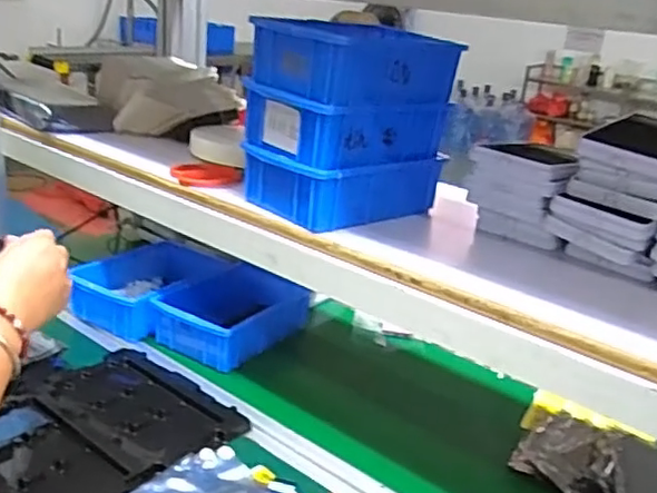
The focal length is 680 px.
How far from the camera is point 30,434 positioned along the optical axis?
672 millimetres

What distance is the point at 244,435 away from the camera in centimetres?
71.4

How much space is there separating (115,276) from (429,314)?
548 mm

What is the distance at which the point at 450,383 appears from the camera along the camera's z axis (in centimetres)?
88.4

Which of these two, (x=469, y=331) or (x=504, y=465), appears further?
(x=504, y=465)

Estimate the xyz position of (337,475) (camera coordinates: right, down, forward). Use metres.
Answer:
(0.009, 0.229, 0.674)

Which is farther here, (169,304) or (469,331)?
(169,304)

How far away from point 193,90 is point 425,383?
0.526 meters

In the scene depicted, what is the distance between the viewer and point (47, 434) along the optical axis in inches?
26.53

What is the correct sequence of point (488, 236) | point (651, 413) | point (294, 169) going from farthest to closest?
point (488, 236) → point (294, 169) → point (651, 413)

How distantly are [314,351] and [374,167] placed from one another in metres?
0.348

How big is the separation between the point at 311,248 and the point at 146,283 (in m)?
0.430

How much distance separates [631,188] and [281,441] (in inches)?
16.56

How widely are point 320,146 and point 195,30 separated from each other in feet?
2.129

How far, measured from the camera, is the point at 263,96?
65.7cm

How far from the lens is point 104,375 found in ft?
2.563

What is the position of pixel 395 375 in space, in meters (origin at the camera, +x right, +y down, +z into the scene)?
(0.090, 0.172, 0.904)

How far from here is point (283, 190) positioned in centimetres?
67.1

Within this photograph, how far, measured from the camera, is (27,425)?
26.86 inches

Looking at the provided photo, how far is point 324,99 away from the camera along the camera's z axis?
60.7 cm

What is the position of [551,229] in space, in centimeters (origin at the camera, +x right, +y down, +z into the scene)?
(21.3, -1.6, 65.0)

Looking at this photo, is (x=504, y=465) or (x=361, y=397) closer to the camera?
(x=504, y=465)

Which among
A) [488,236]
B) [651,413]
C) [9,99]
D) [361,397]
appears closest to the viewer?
[651,413]
